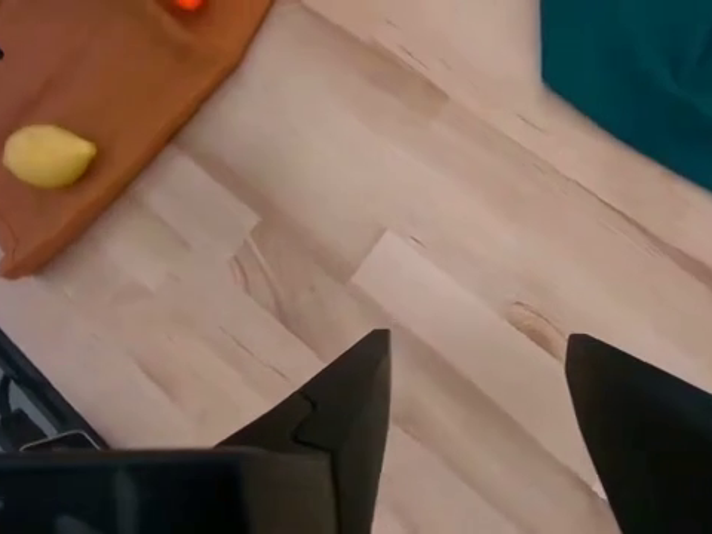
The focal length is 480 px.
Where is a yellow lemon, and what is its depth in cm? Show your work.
Location: (49, 156)
Edges: (32, 186), (61, 128)
Size in the image = √((61 - 32)² + (186 - 128)²) = 65 px
Real size ≈ 4.6 cm
Depth = focal length · real size / size in the image = 480 · 4.6 / 65 = 34.0 cm
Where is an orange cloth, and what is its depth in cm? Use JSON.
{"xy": [98, 103], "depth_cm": 36.4}
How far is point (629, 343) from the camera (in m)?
0.277
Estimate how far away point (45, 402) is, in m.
0.352
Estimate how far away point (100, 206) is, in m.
0.354
